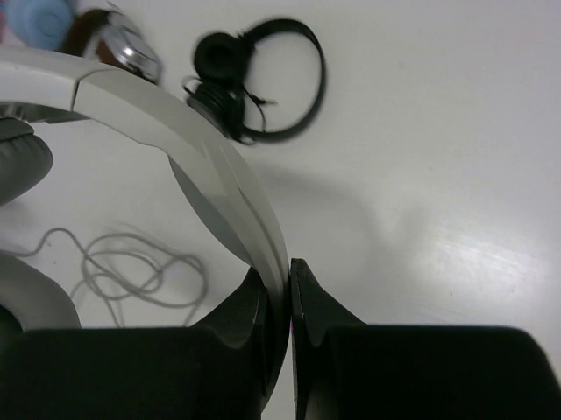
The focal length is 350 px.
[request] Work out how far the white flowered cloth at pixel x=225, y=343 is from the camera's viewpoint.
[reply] No white flowered cloth in this image.
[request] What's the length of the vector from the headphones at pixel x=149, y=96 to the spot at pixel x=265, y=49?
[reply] Approximately 390 millimeters.
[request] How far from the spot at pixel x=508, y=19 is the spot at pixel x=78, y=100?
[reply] Approximately 426 millimeters.
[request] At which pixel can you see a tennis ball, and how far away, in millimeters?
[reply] Not in the image.
